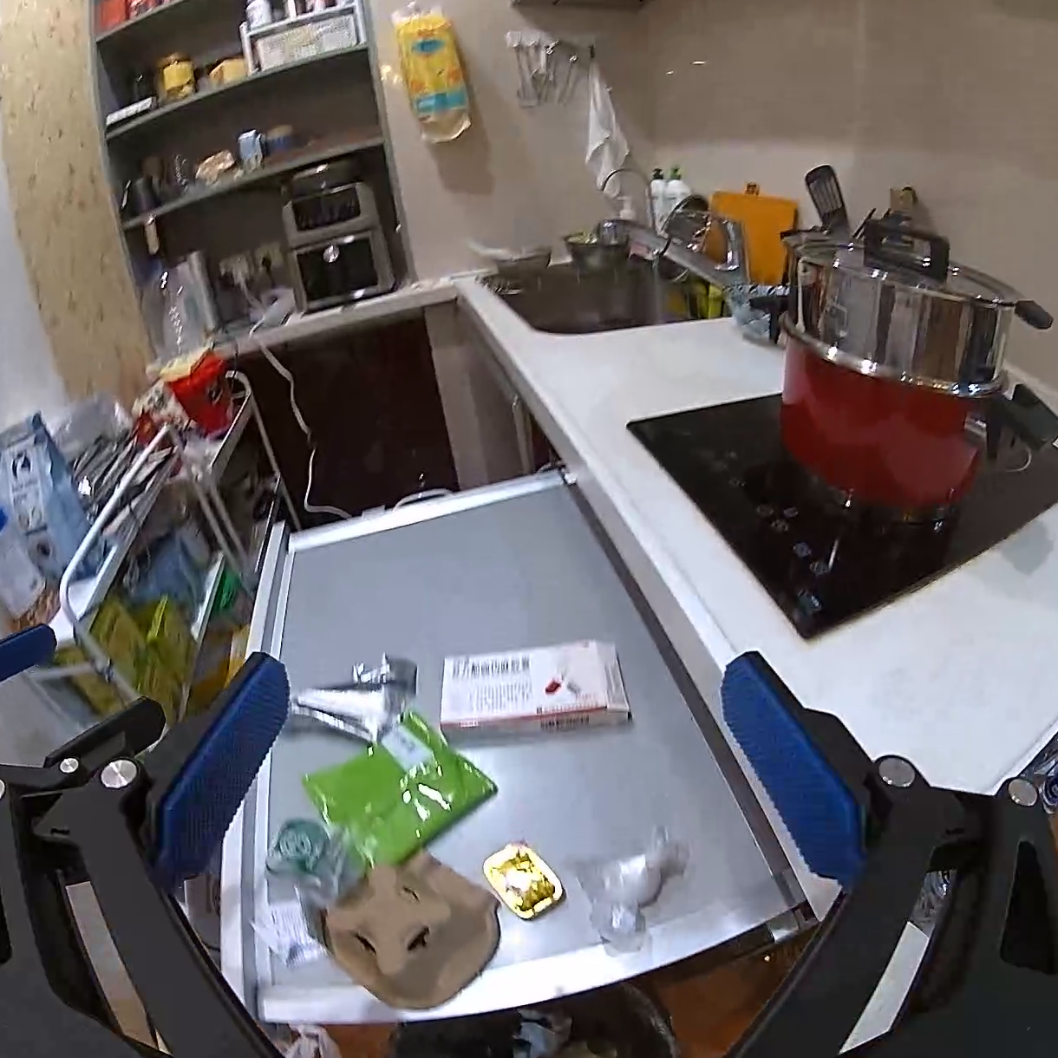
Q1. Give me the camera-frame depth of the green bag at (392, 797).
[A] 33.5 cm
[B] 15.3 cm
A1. A

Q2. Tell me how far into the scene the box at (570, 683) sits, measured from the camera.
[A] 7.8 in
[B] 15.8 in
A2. B

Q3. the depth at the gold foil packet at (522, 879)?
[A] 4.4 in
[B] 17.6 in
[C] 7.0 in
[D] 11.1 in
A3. D

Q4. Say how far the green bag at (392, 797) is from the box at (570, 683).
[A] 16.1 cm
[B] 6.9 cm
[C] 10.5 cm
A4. A

